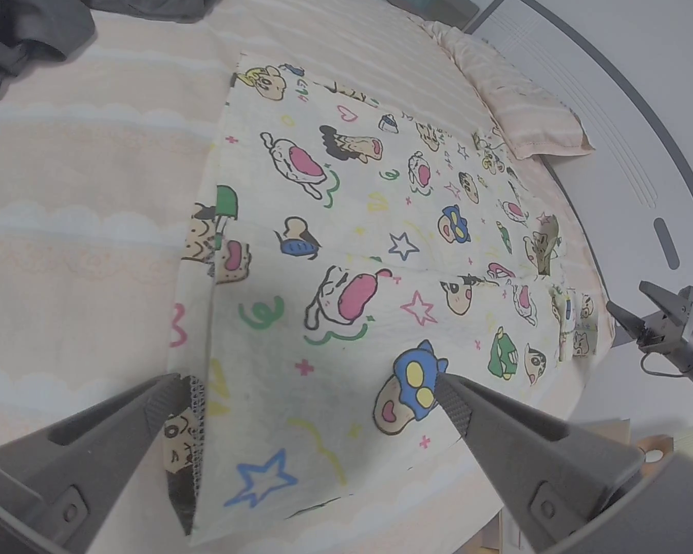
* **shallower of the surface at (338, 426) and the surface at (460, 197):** The surface at (338, 426).
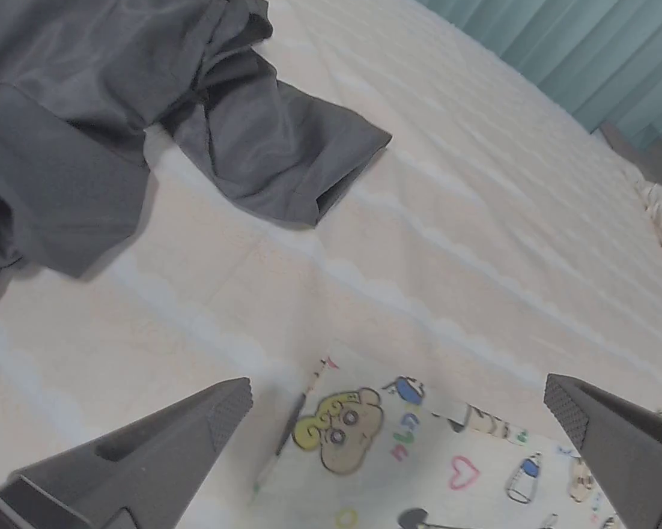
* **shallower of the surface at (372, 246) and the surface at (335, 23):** The surface at (372, 246).
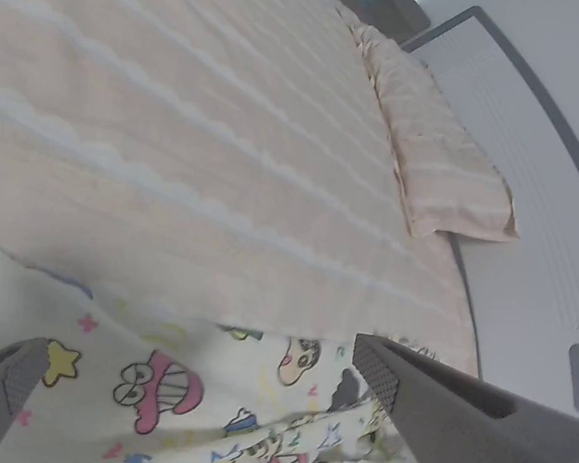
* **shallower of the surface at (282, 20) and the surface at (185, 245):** The surface at (185, 245).
